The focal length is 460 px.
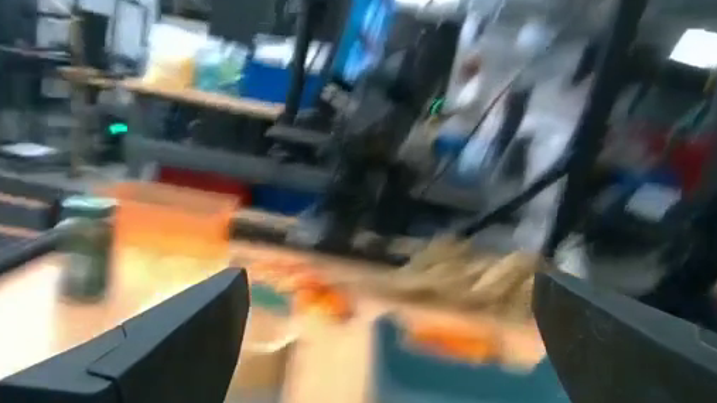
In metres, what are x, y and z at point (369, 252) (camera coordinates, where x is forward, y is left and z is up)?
(0.793, -0.019, -0.088)

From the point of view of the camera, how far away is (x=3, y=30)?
380.4 centimetres

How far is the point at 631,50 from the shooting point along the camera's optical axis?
2.476ft

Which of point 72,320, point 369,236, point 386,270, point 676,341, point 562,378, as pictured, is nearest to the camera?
point 676,341

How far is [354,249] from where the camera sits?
2.597 feet

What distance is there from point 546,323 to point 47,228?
29.40 inches

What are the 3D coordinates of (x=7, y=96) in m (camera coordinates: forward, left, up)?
(4.037, 3.167, 0.945)

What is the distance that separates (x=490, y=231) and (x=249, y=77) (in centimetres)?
188.0

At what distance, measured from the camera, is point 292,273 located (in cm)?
65.5

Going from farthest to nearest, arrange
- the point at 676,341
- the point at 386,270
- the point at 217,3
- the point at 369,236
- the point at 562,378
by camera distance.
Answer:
the point at 217,3, the point at 369,236, the point at 386,270, the point at 562,378, the point at 676,341

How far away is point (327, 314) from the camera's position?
57.0 cm

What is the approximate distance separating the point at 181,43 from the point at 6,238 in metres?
1.465

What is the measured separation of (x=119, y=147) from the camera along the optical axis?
463.8 centimetres

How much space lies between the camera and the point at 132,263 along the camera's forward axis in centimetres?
59.3

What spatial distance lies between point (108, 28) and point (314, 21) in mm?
4309

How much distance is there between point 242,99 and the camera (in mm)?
2370

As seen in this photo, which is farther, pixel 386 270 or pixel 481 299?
pixel 386 270

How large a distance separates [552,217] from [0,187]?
12.429ft

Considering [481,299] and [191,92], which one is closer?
[481,299]

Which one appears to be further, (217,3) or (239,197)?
(217,3)

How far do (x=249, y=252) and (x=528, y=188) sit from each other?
467mm

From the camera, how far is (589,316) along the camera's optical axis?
0.086 meters

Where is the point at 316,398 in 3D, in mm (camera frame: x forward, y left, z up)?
(406, 38, -177)
